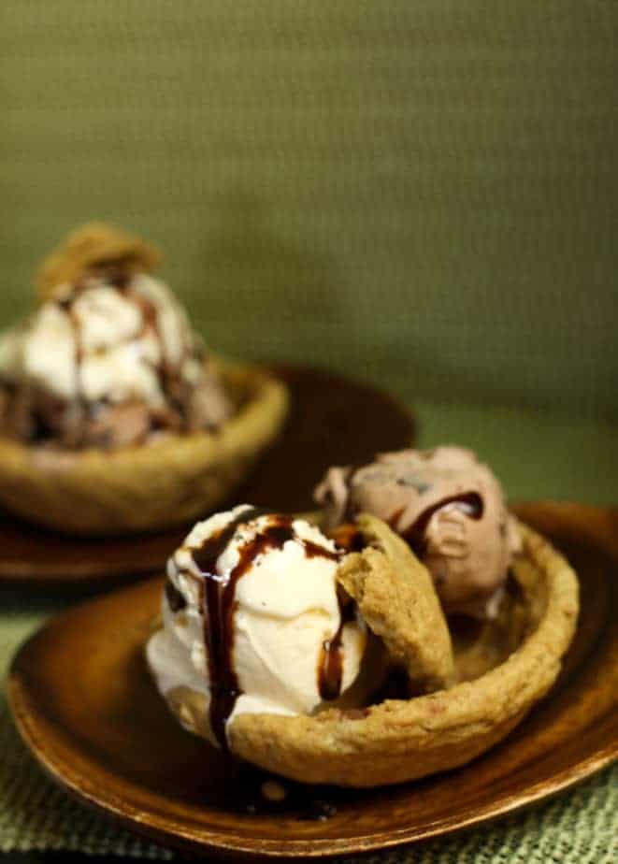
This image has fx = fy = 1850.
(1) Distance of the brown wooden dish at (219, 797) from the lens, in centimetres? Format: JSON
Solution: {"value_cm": 50.1}
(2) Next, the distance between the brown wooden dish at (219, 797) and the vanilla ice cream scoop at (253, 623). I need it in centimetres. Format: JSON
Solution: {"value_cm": 4.9}
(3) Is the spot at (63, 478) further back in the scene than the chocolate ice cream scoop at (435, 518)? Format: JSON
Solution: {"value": true}
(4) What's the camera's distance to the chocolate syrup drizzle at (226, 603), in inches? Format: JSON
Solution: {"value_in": 19.5}
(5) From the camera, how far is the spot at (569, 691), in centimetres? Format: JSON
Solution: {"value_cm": 51.5}
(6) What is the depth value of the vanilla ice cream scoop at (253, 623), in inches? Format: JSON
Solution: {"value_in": 19.5}
